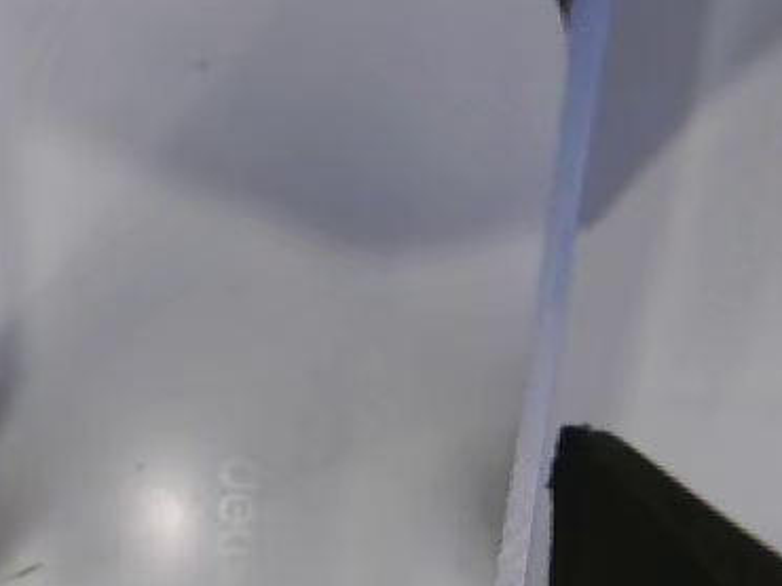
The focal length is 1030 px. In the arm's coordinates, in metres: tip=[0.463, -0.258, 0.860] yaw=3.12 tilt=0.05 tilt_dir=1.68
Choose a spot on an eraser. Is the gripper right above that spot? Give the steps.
Eraser: pixel (252, 341)
Going straight down, the gripper lands at: (246, 498)
Offset right in the picture: about 0.001 m
Offset up in the picture: about 0.023 m
Picture right, in the arm's axes = (cos(yaw), sin(yaw)) = (cos(3.12), sin(3.12)) = (-1.000, 0.022)
Picture up, in the arm's axes = (-sin(yaw), cos(yaw)) = (-0.022, -1.000)
Move = offset right * picture right + offset up * picture up = 0.001 * (-1.000, 0.022) + 0.023 * (-0.022, -1.000) = (-0.002, -0.023) m
Goal = tip + move = (0.463, -0.258) + (-0.002, -0.023) = (0.461, -0.281) m
Length of the move = sqrt((-0.002)^2 + (-0.023)^2) = 0.023 m
Lined up (within 0.02 m)? 0.023 >= 0.02, so no
